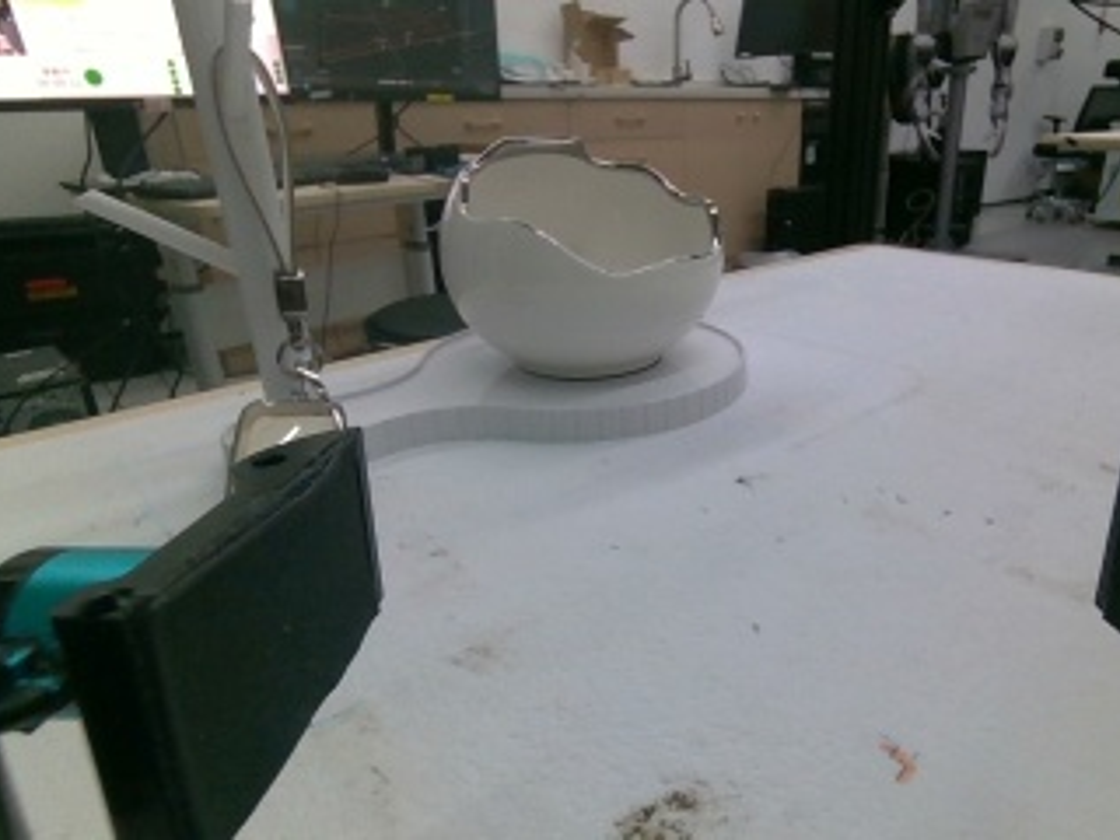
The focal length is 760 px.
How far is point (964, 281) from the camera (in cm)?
62.7
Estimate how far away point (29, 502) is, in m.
0.281
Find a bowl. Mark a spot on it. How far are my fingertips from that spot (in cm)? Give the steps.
Where the fingertips would meet: pixel (726, 470), depth ≈ 11.4 cm
Bowl: pixel (530, 285), depth ≈ 32.2 cm
Forward = object depth - fingertip depth = 32.2 - 11.4 = 20.8 cm
Right of the fingertips ≈ -6.5 cm
Down from the fingertips ≈ -6.5 cm
Distance = √(forward² + right² + down²) = √(20.8² + (-6.5)² + (-6.5)²) = 22.7 cm
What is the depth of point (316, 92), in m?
1.657
